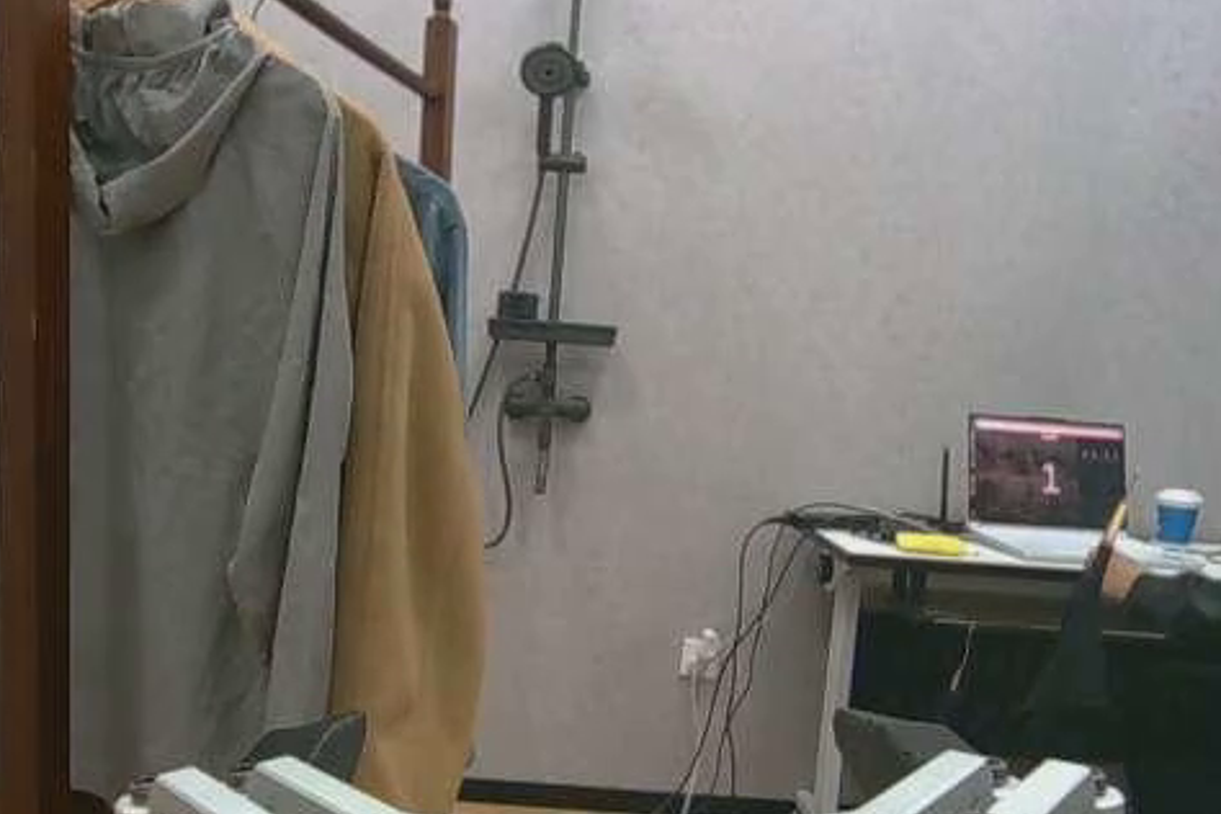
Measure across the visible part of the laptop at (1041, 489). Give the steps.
Physical size ≈ 33.2 cm
Edges: (969, 486), (1123, 493)
Apparent size = √((1123 − 969)² + (493 − 486)²) = 154 px
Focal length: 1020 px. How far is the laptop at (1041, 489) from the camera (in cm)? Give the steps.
Distance from the camera = focal length × physical size / apparent size = 1020 × 33.2 / 154 = 219.9 cm
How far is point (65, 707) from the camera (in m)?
0.815
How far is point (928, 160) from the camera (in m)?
2.223
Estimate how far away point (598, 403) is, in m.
2.294
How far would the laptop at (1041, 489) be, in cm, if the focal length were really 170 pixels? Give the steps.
Distance from the camera = focal length × physical size / apparent size = 170 × 33.2 / 154 = 36.6 cm
